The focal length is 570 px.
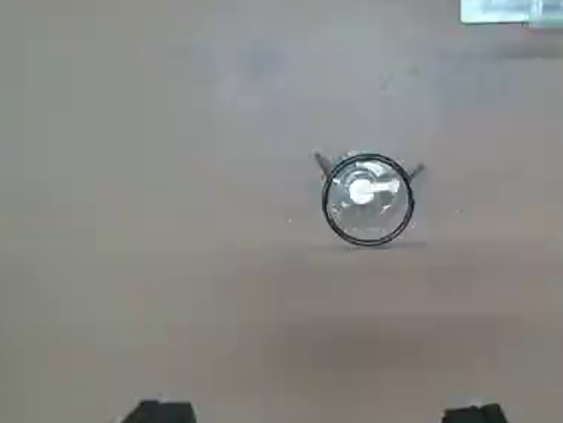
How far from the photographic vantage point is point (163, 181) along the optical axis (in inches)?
25.55

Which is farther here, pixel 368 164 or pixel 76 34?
pixel 76 34

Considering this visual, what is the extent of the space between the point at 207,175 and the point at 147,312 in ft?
0.568

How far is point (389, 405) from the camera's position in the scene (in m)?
0.648

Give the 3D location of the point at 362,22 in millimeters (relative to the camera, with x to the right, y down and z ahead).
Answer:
(86, -197, 599)

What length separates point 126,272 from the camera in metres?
0.668

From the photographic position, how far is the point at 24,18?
2.121ft

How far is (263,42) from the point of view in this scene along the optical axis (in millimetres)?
616

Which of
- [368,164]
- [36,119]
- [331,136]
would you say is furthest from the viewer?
[36,119]

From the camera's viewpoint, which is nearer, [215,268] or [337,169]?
[337,169]

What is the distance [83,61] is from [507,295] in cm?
52.6

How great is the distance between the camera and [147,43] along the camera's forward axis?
632 mm

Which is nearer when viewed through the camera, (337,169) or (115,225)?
(337,169)

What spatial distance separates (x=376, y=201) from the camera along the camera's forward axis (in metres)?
0.494

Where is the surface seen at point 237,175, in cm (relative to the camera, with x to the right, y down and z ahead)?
(-4.6, -3.9, 63.7)

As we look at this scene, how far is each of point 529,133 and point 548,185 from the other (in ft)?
0.199

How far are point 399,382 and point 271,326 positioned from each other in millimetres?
162

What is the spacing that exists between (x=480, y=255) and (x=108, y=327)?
430mm

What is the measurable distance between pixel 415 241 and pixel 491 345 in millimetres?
149

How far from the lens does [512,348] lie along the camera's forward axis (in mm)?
619

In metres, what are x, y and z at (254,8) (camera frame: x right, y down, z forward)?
(-0.026, -0.212, 0.613)

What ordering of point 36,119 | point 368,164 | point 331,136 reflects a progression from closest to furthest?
1. point 368,164
2. point 331,136
3. point 36,119

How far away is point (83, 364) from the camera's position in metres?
0.689
